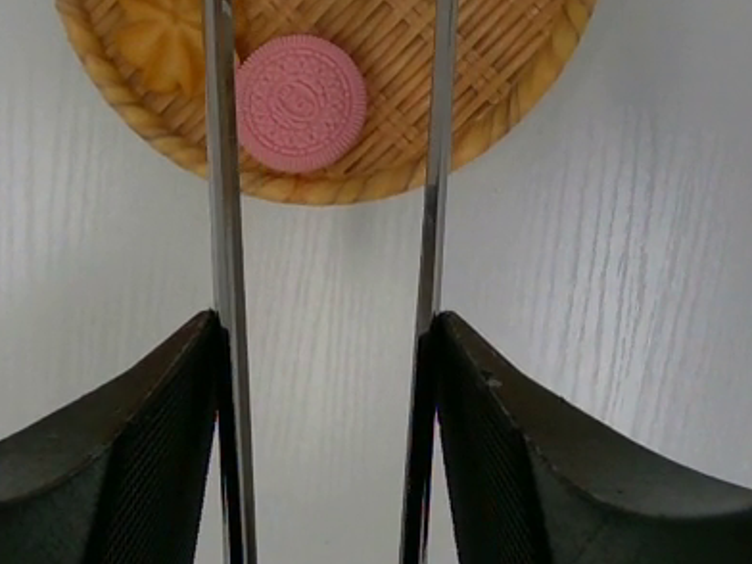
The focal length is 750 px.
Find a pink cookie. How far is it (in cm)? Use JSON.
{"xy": [302, 100], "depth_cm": 24.0}
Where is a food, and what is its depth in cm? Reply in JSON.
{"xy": [158, 41], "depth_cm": 23.6}
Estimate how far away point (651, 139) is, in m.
0.25
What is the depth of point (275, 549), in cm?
29.0
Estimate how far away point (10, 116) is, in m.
0.27
